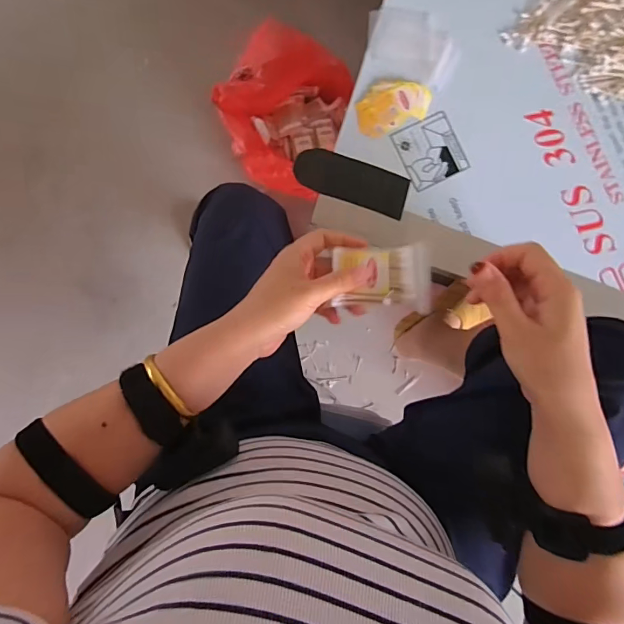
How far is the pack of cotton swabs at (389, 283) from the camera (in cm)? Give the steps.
Opposite edges: (332, 270), (430, 270)
Actual size ≈ 8.7 cm
Size in the image = 430 - 332 = 98 px
Focal length ≈ 430 px
Distance from the camera = focal length * actual size / size in the image = 430 * 8.7 / 98 = 38.2 cm
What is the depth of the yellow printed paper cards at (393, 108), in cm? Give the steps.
Opposite edges: (356, 121), (429, 89)
Actual size ≈ 11.2 cm
Size in the image = sqrt((429 - 356)^2 + (121 - 89)^2) = 80 px
Distance from the camera = focal length * actual size / size in the image = 430 * 11.2 / 80 = 60.2 cm
